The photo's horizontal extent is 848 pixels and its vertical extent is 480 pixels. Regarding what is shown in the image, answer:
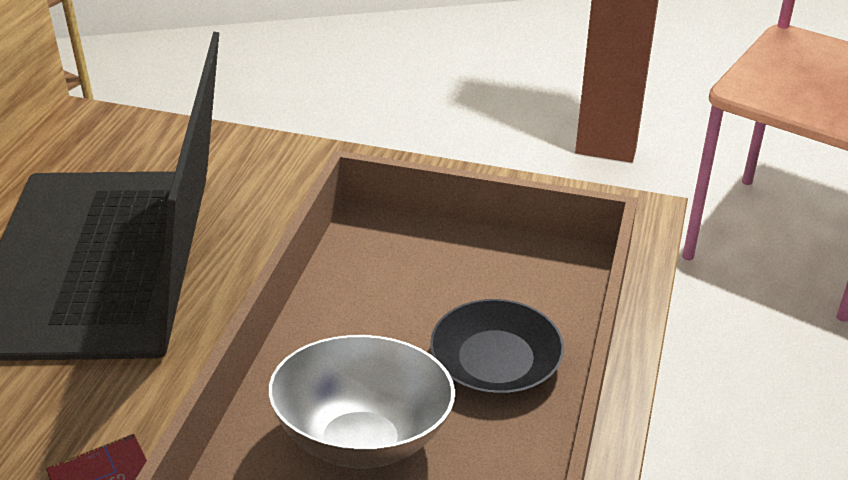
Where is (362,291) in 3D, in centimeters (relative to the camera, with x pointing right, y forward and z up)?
(-7.5, 132.4, -6.3)

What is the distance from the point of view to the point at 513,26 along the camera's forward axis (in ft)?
11.719

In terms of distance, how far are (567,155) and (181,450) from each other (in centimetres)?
206.7

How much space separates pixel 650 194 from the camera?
1485 mm

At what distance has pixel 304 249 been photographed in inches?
52.82

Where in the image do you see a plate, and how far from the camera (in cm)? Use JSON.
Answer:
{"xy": [497, 345], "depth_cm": 124.6}

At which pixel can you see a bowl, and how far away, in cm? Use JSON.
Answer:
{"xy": [361, 399], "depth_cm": 116.9}

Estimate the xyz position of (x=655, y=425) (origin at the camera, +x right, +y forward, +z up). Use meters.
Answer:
(0.475, 2.224, -0.380)

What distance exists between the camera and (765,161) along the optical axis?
9.730 feet

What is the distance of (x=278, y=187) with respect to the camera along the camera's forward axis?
1.497m

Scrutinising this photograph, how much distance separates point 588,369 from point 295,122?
2032 mm

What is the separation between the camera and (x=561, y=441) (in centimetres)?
113.9

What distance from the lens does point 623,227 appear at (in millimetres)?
1307

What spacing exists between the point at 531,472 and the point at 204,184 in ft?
2.114

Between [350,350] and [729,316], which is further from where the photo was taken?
[729,316]

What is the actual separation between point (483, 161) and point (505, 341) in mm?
1746

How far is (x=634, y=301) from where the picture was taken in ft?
4.314

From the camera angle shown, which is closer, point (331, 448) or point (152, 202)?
point (331, 448)

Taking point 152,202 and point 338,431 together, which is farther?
point 152,202
